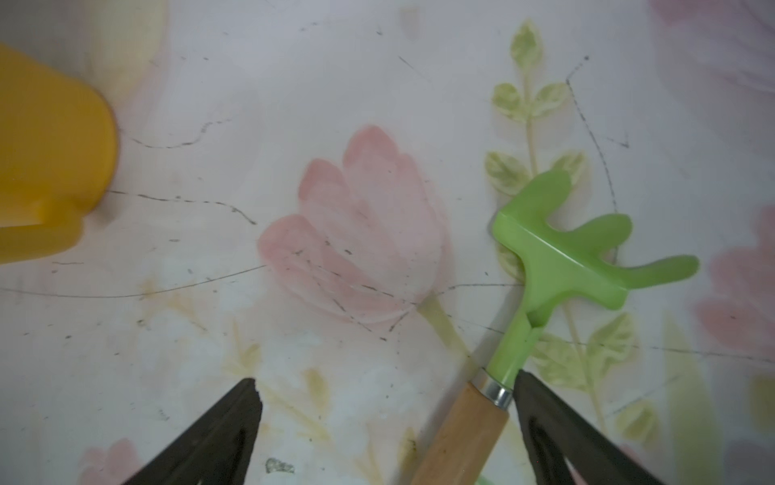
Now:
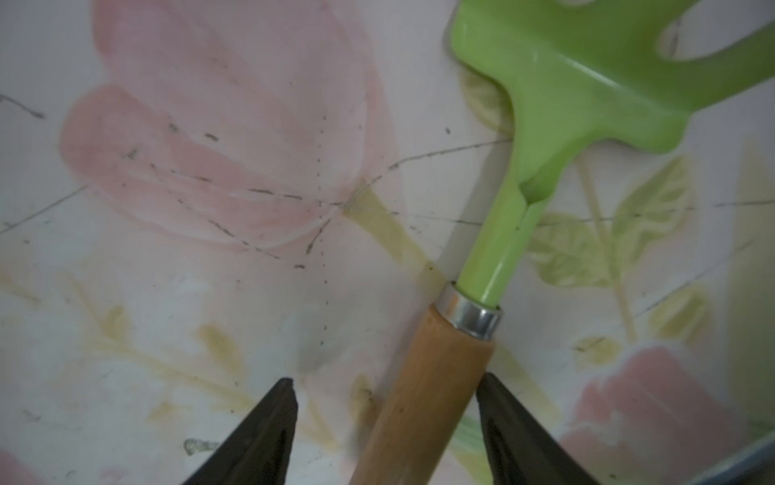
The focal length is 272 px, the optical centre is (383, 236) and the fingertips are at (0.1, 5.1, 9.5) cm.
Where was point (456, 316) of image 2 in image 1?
[486, 389]
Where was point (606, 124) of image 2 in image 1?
[580, 287]
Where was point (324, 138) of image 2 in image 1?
[413, 264]
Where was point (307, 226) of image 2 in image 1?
[393, 314]
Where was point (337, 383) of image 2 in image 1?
[391, 430]
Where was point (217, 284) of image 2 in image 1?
[327, 341]
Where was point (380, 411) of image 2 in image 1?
[421, 457]
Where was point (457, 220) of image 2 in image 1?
[487, 327]
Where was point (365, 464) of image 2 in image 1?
out of view
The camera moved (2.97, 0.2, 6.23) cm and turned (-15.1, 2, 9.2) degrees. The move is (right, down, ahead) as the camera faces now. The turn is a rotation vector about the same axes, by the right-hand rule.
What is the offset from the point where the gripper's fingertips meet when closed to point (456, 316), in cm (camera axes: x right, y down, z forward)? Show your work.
Same point in image 1: (486, 389)
Lens distortion: small, but non-square pixels can throw off triangulation
Estimated depth ~ 7.9 cm
Right of the camera ~ 2.1 cm
Down from the camera ~ 2.1 cm
From the fingertips = (right, down, depth) - fingertips = (2.1, 2.1, 7.9) - (0.1, 5.1, 9.5) = (2.0, -3.0, -1.6) cm
Is that point where the fingertips would close? no
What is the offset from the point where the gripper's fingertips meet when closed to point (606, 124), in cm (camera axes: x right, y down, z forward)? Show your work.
Same point in image 1: (580, 287)
Lens distortion: small, but non-square pixels can throw off triangulation
Estimated depth ~ 7.7 cm
Right of the camera ~ 6.3 cm
Down from the camera ~ -3.0 cm
From the fingertips = (right, down, depth) - fingertips = (6.3, -3.0, 7.7) - (0.1, 5.1, 9.5) = (6.2, -8.1, -1.8) cm
Is that point where the fingertips would close? no
